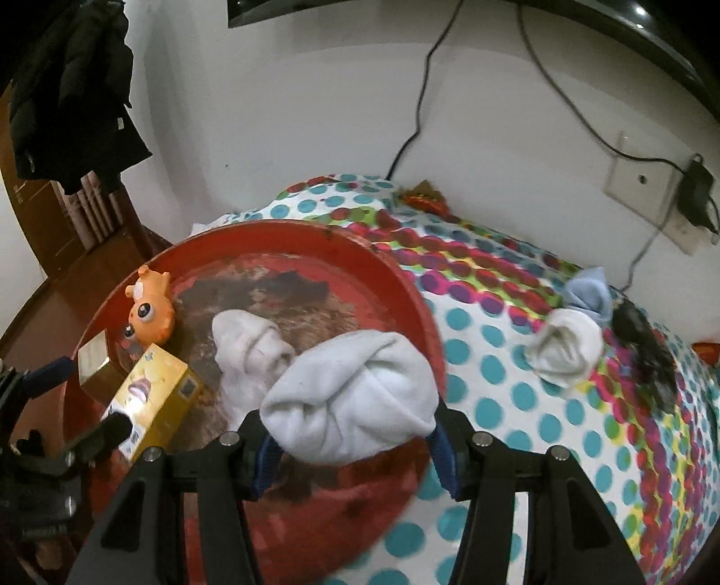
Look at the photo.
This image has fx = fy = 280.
The camera is separated from the light blue sock at x=590, y=293 by 17.1 centimetres.
Relative to the point at x=369, y=436, the point at x=535, y=423 is further back by 7.4 centimetres.
As for the point at x=265, y=117 and the rolled white sock at x=356, y=401, the farther away is the point at x=265, y=117.
Of the point at x=189, y=148 and the point at x=400, y=207, nearest the camera position is the point at x=400, y=207.
